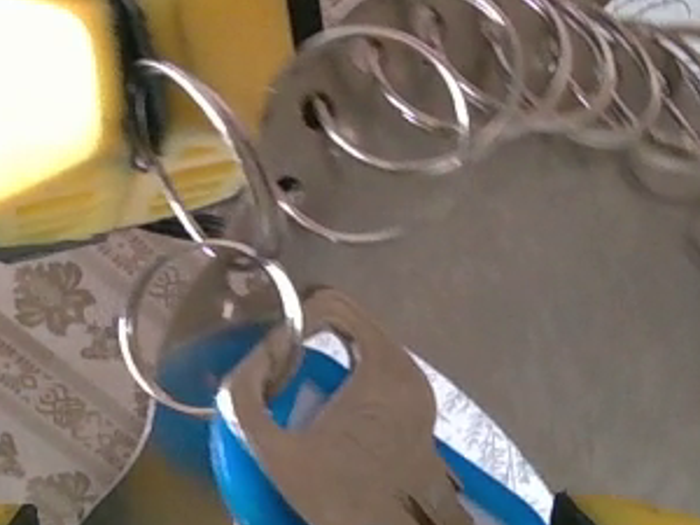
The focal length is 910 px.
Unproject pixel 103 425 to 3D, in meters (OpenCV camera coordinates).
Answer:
(-0.218, 0.144, 0.803)

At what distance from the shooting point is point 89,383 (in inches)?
30.99

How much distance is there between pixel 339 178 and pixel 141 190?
0.026 metres

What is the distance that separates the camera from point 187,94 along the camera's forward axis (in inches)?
3.64

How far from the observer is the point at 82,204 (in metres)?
0.105

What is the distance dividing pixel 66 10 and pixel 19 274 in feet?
2.276

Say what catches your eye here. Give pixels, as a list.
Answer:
- keyring (332, 430)

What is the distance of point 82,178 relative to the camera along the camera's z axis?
0.316 feet

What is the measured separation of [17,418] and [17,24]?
2.451 feet

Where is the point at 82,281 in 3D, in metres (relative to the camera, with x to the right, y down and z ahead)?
(-0.225, 0.016, 0.755)

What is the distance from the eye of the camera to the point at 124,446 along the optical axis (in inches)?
32.14

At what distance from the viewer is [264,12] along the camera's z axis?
11.0 centimetres

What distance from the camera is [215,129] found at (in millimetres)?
94

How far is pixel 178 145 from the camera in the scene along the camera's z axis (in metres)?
0.095
